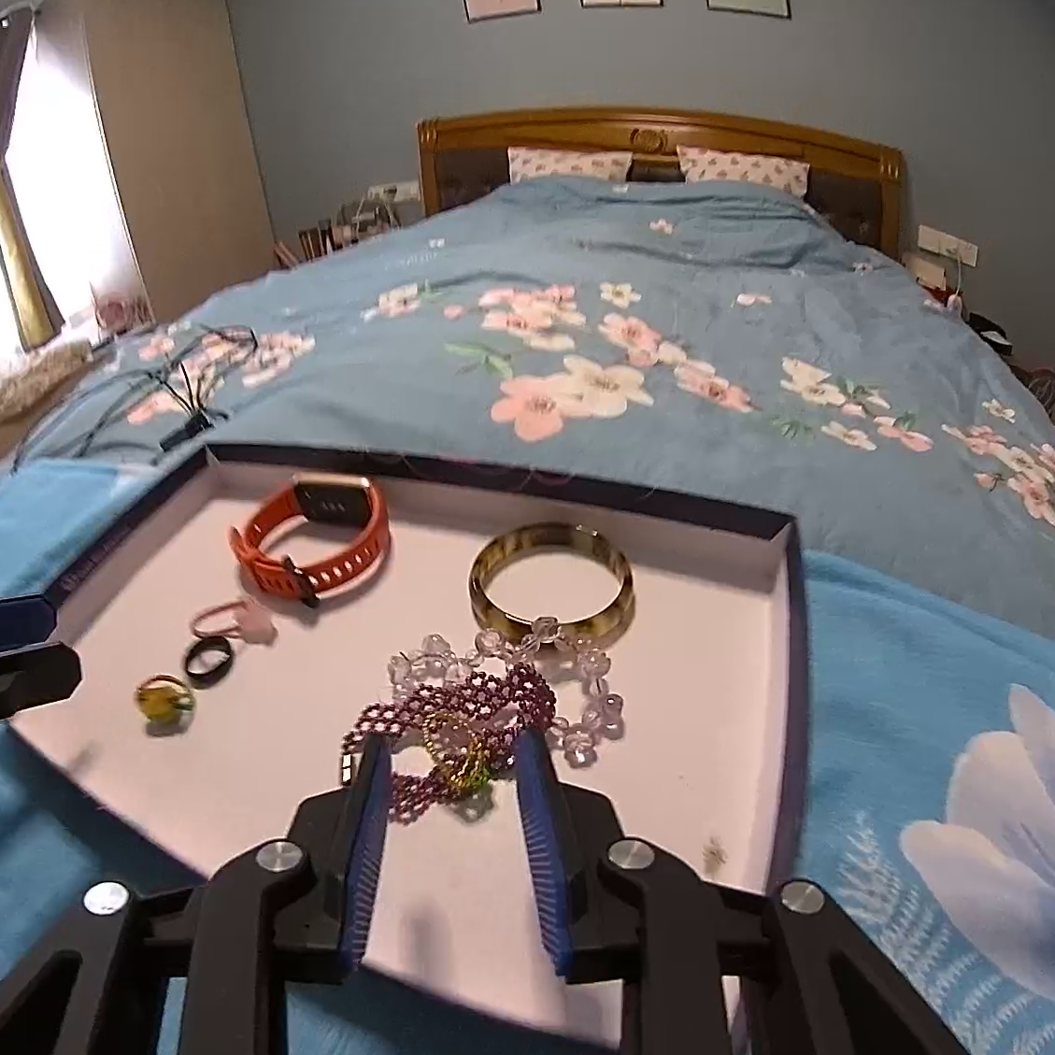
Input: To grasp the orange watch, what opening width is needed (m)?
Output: Roughly 0.065 m.
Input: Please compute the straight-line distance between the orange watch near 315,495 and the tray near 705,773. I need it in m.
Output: Roughly 0.198 m.
